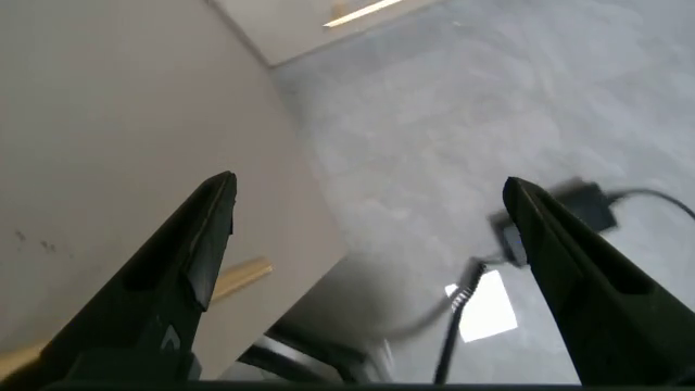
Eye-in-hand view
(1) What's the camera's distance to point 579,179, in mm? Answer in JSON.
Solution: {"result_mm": 708}
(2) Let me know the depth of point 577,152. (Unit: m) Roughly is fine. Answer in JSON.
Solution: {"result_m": 0.71}
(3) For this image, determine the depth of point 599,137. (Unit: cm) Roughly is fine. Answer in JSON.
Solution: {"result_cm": 71}
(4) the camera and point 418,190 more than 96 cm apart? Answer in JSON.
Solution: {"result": false}
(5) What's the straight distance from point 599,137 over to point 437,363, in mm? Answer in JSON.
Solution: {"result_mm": 560}
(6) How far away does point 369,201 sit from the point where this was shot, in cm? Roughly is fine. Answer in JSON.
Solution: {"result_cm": 76}
